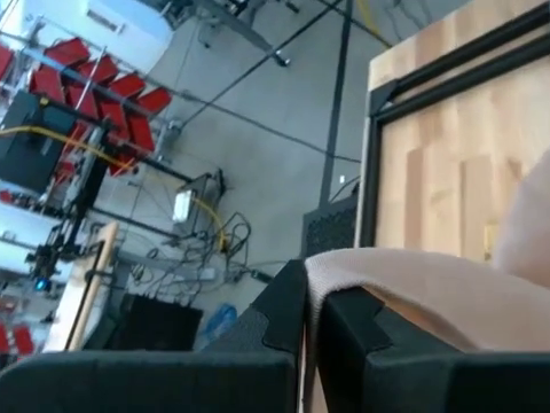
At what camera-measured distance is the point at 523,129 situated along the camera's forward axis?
0.489m

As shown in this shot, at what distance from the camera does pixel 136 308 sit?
2.365m

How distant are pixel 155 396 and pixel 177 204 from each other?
11.081 ft

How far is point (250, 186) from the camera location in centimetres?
277.4

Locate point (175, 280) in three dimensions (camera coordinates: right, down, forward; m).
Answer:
(-0.745, 0.556, 2.781)

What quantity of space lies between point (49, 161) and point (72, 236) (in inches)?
20.82

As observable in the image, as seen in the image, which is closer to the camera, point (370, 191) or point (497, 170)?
point (497, 170)

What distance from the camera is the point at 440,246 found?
520 mm

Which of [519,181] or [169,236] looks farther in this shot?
[169,236]

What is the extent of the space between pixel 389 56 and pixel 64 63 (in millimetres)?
3964

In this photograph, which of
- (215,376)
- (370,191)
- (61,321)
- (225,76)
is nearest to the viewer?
(215,376)

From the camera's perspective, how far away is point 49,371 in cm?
3.4

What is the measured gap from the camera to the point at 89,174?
2578 mm

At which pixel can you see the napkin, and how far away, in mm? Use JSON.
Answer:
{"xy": [337, 275], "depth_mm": 90}

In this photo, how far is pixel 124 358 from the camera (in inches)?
1.35

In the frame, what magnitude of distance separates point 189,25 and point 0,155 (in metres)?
3.458

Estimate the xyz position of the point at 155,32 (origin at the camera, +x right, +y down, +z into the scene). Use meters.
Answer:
(-1.499, -2.172, 4.638)

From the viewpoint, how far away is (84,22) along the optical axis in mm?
4180
